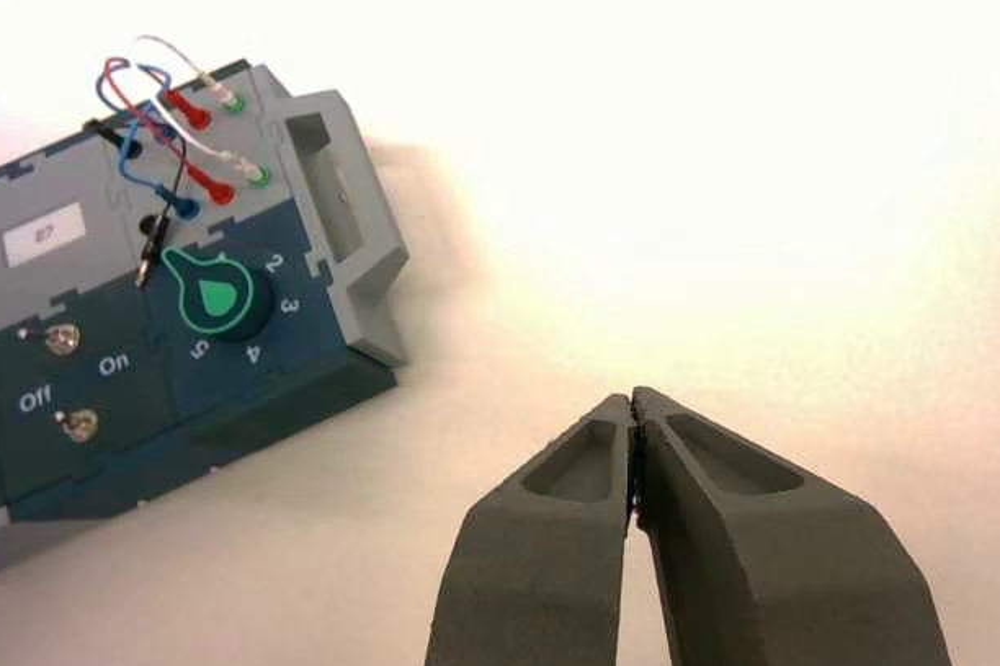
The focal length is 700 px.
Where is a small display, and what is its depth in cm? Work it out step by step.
Pixel: (48, 232)
Endpoints: (6, 251), (82, 217)
Apparent size = √((82 - 6)² + (251 - 217)²) = 83 px
Actual size ≈ 4.9 cm
Distance from the camera = focal length · actual size / apparent size = 700 · 4.9 / 83 = 41.3 cm
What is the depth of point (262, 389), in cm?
37.3
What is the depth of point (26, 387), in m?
0.386
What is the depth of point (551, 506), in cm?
8.4
